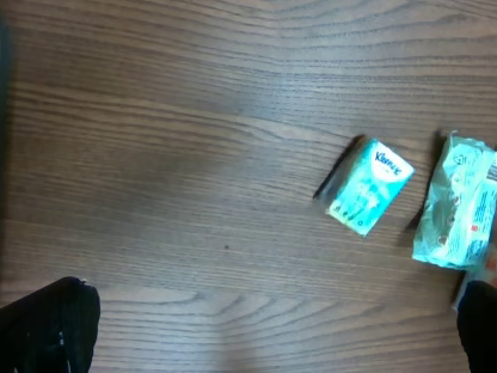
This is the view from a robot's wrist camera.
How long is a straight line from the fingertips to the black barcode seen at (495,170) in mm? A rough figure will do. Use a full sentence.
The straight-line distance between the gripper tips and the black barcode seen at (495,170) is 323 mm.
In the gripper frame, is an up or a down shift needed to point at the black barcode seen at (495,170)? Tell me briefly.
It's down in the gripper's frame.
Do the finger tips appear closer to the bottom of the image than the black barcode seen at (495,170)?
Yes.
